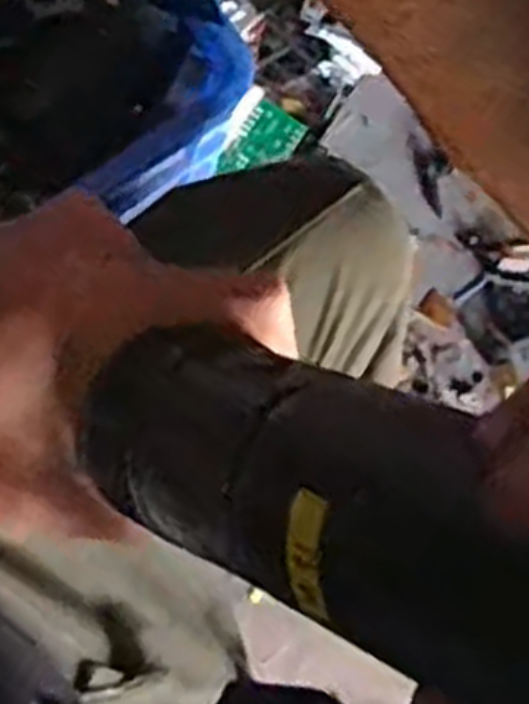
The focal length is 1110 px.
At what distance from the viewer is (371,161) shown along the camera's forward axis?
1199 mm

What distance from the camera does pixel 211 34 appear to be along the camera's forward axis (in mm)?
762

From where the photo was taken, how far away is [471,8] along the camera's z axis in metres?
0.446

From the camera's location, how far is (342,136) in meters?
1.197

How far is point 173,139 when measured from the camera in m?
0.785

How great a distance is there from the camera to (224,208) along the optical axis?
66.8 centimetres

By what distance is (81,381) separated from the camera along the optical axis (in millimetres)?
291

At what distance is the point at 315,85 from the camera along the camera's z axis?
3.891 ft

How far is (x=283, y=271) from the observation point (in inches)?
24.00
